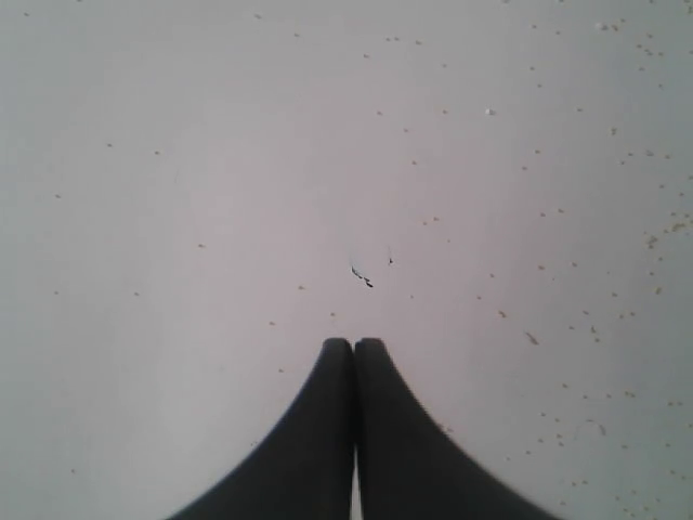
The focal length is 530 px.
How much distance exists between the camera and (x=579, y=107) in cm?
26.6

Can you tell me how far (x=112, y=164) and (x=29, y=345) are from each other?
104 mm

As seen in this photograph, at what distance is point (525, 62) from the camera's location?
10.58 inches

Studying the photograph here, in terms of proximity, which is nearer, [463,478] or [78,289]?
[463,478]

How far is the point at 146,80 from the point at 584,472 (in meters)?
0.296

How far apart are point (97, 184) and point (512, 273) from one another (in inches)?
8.60

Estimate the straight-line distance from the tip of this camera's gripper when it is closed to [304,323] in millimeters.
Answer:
156

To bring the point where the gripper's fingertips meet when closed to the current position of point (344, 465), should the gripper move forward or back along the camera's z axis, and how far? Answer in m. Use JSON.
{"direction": "back", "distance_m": 0.046}

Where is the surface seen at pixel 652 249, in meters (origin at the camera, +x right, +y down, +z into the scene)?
(0.150, 0.007, 0.263)

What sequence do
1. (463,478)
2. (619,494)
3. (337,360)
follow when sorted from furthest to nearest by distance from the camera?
(619,494)
(337,360)
(463,478)

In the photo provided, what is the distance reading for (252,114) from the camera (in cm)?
27.7

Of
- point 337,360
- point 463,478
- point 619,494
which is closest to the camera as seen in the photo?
point 463,478

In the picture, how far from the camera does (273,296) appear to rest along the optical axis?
274 mm

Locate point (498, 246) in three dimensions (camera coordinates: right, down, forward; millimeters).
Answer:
(77, 5, 268)

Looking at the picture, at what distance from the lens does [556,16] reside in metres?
0.268

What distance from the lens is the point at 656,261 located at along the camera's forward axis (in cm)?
26.2

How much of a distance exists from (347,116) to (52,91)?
15.6 centimetres

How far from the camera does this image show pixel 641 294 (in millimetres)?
262

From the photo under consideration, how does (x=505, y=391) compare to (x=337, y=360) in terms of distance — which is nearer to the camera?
(x=337, y=360)

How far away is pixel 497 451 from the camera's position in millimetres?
266

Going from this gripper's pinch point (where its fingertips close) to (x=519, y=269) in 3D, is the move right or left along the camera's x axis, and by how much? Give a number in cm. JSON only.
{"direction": "right", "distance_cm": 8.5}

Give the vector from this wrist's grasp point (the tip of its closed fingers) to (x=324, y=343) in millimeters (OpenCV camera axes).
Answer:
(-12, 23, 150)

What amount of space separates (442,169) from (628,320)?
0.382 feet

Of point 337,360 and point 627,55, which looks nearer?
point 337,360

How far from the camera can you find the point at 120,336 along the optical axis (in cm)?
27.9

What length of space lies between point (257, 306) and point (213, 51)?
13.4cm

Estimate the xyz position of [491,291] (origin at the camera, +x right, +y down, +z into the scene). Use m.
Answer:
(0.073, 0.028, 0.267)
